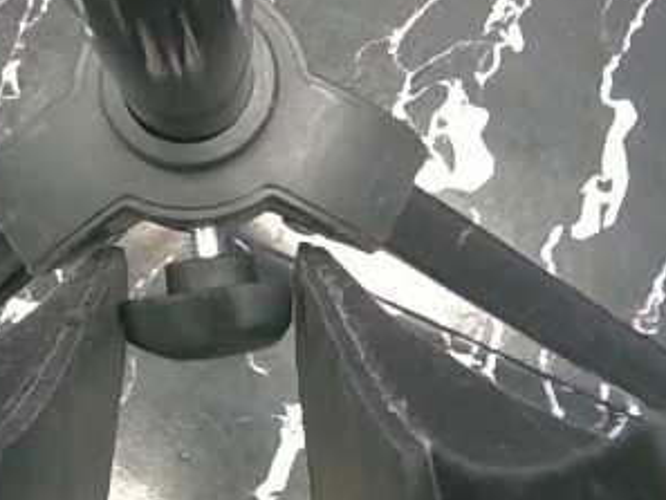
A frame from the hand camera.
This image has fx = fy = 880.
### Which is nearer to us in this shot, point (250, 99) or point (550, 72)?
Point (250, 99), it seems.

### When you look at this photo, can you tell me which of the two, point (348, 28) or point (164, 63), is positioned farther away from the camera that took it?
The farther one is point (348, 28).

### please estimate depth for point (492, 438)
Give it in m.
It's 0.075 metres away.

